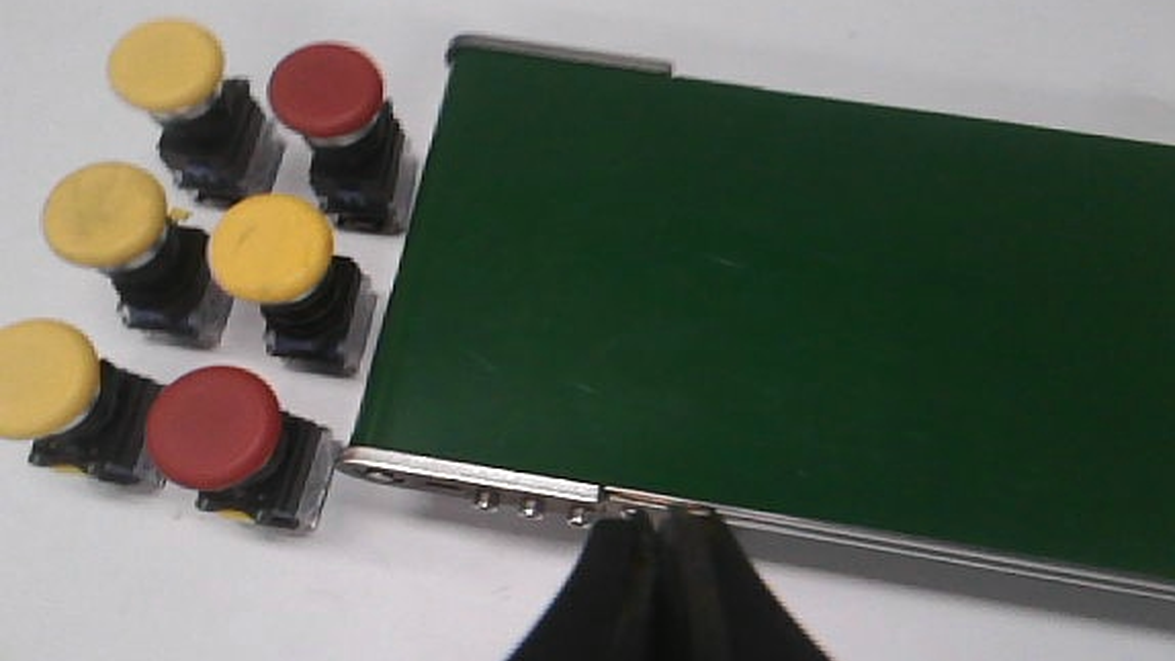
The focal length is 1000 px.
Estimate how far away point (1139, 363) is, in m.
0.32
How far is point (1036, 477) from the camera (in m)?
0.30
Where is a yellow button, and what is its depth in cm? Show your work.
Pixel: (48, 357)
Edge pixels: (50, 320), (50, 434)
Span in pixels = 434 - 320 = 114 px
True span ≈ 3.5 cm
Distance from the camera = focal length × true span / span in pixels = 1000 × 3.5 / 114 = 30.7 cm
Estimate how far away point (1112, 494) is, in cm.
30.1
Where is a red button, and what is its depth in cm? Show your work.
Pixel: (215, 420)
Edge pixels: (188, 376), (240, 480)
Span in pixels = √((240 - 188)² + (480 - 376)²) = 116 px
True span ≈ 3.6 cm
Distance from the camera = focal length × true span / span in pixels = 1000 × 3.6 / 116 = 31.0 cm
